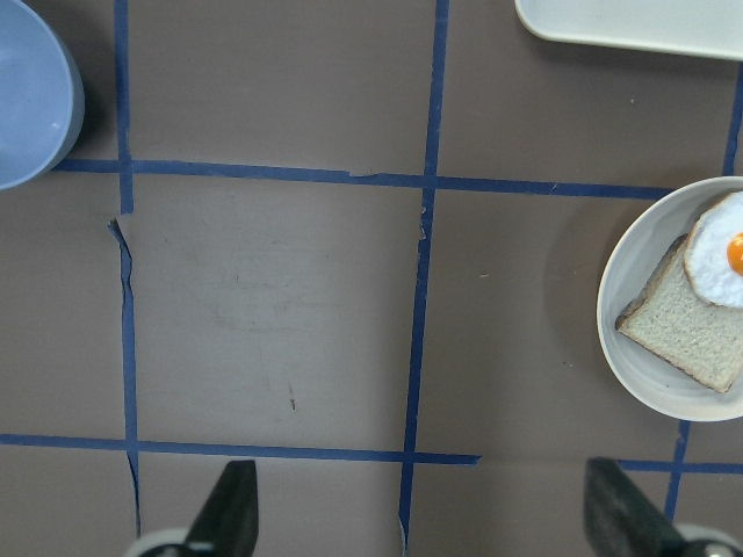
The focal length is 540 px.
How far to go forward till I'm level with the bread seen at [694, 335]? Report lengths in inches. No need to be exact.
11
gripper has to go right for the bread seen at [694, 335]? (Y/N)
Y
